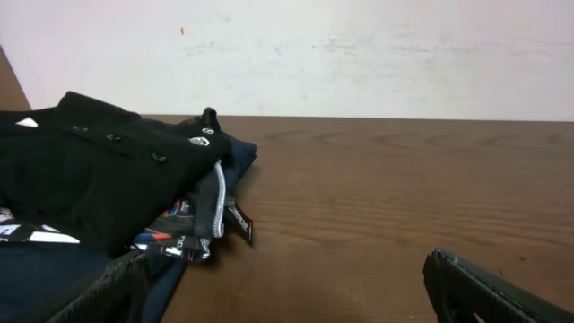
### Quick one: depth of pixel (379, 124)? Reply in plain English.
The camera sees pixel (379, 124) at a depth of 23.0 inches.

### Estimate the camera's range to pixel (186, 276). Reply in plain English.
The distance from the camera to pixel (186, 276) comes out to 11.1 inches.

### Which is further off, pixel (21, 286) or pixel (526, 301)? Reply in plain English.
Seen from the camera, of pixel (21, 286) and pixel (526, 301) the further one is pixel (21, 286).

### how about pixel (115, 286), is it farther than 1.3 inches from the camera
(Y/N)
Y

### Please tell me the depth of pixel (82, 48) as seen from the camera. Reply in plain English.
Judging by eye, pixel (82, 48) is 22.3 inches from the camera.

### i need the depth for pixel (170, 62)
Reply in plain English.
The z-distance from the camera to pixel (170, 62) is 22.4 inches.

